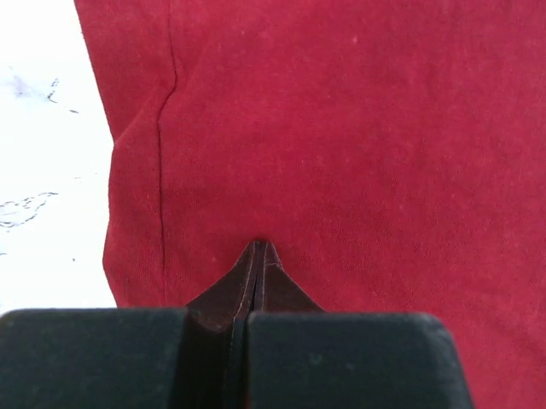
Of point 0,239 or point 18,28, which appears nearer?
point 18,28

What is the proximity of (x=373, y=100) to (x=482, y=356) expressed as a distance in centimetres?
13.7

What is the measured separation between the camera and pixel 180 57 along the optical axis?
129 mm

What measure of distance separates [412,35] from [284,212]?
0.086 meters

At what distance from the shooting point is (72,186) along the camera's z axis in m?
0.144

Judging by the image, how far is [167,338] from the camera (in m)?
0.033

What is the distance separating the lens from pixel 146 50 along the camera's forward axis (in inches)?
5.02

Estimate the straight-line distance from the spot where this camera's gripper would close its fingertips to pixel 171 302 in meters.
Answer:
0.047

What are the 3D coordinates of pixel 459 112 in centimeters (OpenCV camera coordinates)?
(7.6, -4.0, 13.7)

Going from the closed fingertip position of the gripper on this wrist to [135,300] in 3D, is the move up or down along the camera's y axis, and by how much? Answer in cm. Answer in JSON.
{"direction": "down", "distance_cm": 2.3}

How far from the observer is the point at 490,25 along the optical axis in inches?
5.04

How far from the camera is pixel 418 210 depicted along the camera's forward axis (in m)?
0.147

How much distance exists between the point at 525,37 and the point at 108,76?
0.163m

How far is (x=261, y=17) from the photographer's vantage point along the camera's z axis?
124mm

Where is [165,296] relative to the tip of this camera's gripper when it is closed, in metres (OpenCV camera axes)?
(-0.043, 0.021, 0.001)

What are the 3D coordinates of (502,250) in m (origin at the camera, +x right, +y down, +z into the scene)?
(0.105, 0.019, 0.152)

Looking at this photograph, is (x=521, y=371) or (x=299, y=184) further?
(x=521, y=371)

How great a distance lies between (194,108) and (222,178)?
30mm

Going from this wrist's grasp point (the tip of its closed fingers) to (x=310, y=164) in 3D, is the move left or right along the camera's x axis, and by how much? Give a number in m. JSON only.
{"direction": "right", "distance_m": 0.021}

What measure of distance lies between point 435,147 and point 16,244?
0.192 meters

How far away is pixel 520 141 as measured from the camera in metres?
0.140

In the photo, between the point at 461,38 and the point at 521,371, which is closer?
the point at 461,38

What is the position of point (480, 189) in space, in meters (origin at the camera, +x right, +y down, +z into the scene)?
(0.090, -0.008, 0.145)

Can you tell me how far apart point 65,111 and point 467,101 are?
164mm

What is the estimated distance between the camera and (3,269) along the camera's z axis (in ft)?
0.510
